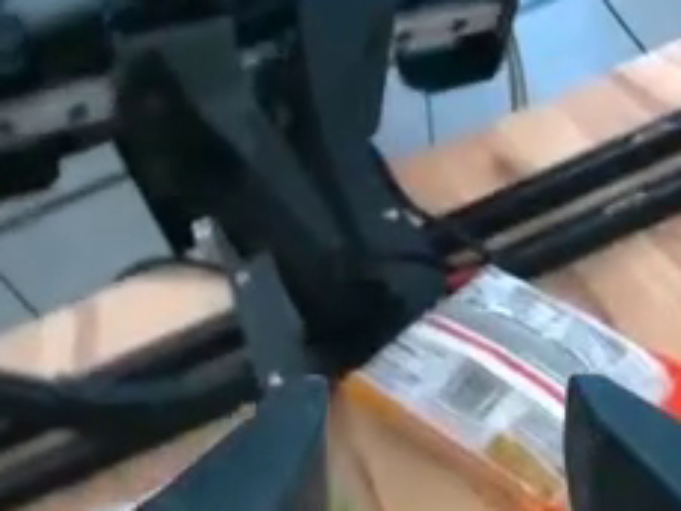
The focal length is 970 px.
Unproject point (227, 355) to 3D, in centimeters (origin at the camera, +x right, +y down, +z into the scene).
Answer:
(-6.9, 6.1, 59.6)

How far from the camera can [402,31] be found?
0.31 m

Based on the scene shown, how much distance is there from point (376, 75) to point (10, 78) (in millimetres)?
101

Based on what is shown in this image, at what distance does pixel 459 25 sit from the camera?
312mm

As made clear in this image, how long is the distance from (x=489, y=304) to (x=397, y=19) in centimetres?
23.9

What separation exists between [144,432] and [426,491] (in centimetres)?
17.8

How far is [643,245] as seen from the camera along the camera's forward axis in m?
0.57

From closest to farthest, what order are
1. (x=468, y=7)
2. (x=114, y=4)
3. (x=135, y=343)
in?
(x=114, y=4)
(x=468, y=7)
(x=135, y=343)

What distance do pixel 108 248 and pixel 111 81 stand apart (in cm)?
228.4

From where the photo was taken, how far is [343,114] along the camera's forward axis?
26.4 centimetres

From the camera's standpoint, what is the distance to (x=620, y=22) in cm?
252.4

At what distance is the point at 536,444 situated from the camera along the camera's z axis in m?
0.45

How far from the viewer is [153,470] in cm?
55.8

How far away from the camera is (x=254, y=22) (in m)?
0.27

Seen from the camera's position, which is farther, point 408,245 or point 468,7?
point 408,245

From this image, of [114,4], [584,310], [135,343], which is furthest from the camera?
[135,343]

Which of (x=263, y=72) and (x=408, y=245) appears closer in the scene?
(x=263, y=72)

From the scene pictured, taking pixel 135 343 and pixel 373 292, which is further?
pixel 135 343

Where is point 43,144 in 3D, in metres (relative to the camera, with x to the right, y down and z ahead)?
(-0.084, -0.032, 0.276)

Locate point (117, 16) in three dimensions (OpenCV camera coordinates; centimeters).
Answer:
(-5.9, -6.4, 25.9)

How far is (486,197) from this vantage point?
0.63 metres

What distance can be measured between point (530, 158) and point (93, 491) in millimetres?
360

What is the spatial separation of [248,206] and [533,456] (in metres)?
0.25
